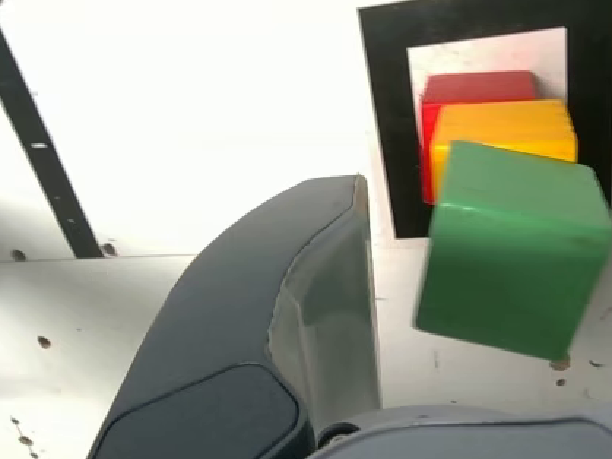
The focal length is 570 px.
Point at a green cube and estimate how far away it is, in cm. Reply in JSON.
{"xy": [522, 222], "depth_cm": 12.1}
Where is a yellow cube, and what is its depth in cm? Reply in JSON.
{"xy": [535, 127], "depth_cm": 16.4}
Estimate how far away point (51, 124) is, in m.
0.286
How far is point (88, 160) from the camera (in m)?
0.291
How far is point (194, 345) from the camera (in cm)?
7.9
